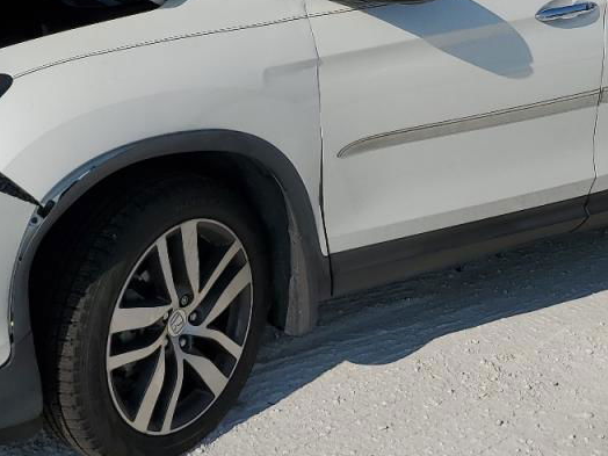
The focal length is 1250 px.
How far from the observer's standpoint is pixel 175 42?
3.22m

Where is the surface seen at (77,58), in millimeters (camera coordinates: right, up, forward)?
(-565, 421, 3059)

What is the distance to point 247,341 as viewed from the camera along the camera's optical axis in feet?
11.8

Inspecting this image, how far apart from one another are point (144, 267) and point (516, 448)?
1.22 meters

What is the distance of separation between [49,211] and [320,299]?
1.01m

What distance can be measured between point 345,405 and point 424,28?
1.17 m

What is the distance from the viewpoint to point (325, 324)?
4.39 meters

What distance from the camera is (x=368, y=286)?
3804 mm

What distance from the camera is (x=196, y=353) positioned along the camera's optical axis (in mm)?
3516

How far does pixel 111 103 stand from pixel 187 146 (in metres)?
0.25

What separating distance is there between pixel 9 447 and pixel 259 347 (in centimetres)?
79

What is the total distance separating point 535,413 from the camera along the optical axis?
385 cm

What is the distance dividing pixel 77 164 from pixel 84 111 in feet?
0.42

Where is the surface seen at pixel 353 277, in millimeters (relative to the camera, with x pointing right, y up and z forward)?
(145, -146, 3728)

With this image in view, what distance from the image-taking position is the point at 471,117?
3.79 metres

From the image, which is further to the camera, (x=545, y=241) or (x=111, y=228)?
(x=545, y=241)

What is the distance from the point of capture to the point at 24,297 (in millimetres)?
3015

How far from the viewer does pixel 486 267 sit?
16.1ft

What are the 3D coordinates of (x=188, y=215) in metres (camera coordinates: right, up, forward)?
(-0.30, 0.03, 3.27)
